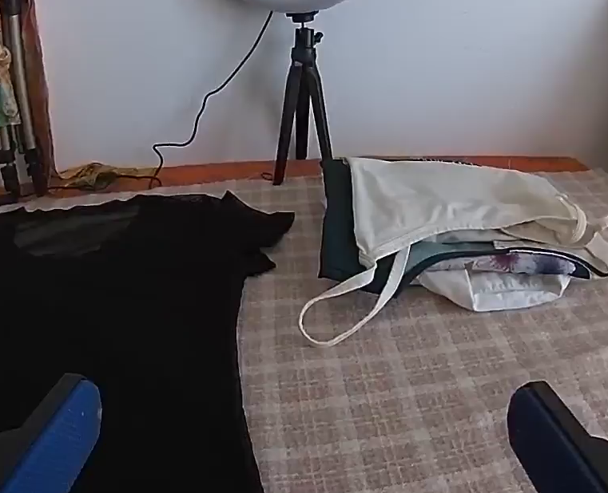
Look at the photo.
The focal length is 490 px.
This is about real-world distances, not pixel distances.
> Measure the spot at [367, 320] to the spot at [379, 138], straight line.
0.419 metres
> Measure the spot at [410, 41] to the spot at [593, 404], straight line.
0.550 metres
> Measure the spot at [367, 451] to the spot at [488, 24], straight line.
0.641 metres
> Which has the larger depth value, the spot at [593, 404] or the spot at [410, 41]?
the spot at [410, 41]
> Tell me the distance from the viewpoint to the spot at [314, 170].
0.689 metres
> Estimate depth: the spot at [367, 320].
0.399 metres
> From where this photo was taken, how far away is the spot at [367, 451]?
0.300 metres
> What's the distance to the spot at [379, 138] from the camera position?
0.747 metres
